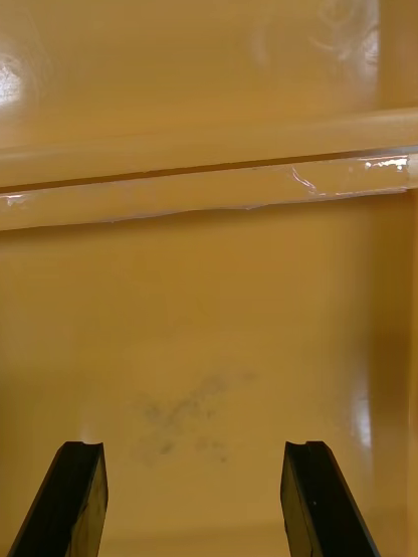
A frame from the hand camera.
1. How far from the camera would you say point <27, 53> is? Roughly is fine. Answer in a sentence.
Along the camera's viewing axis, point <27, 53> is 20 cm out.
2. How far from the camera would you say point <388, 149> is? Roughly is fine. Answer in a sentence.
Along the camera's viewing axis, point <388, 149> is 16 cm out.
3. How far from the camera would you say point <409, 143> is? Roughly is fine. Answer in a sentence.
Along the camera's viewing axis, point <409, 143> is 16 cm out.
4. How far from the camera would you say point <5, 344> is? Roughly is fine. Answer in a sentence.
Along the camera's viewing axis, point <5, 344> is 24 cm out.
